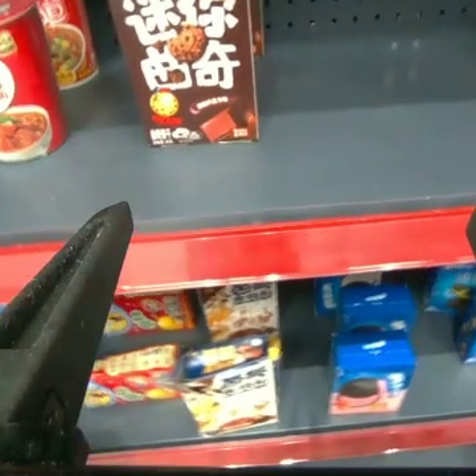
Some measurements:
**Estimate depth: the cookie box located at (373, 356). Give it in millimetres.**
Approximately 511 millimetres.

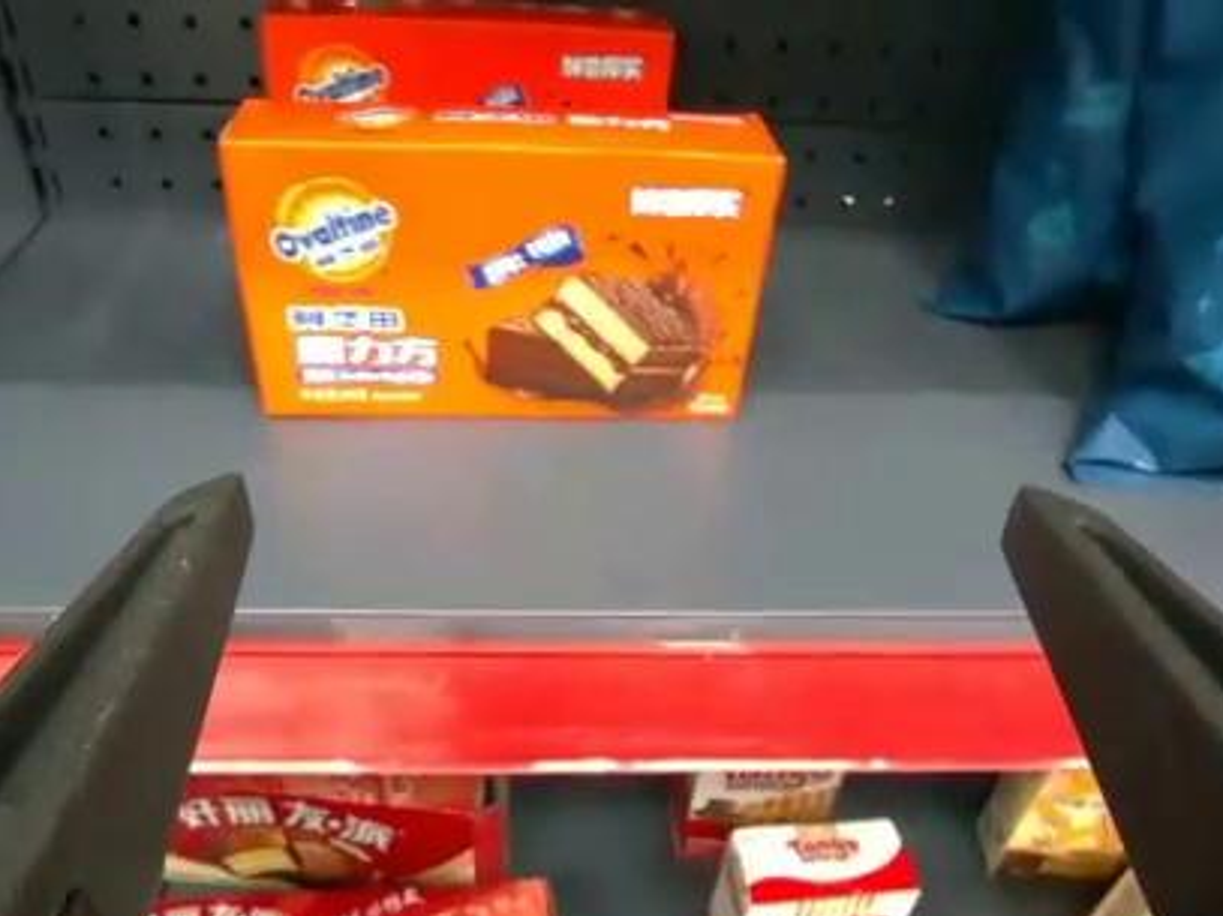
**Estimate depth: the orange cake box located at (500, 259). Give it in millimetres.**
Approximately 317 millimetres.

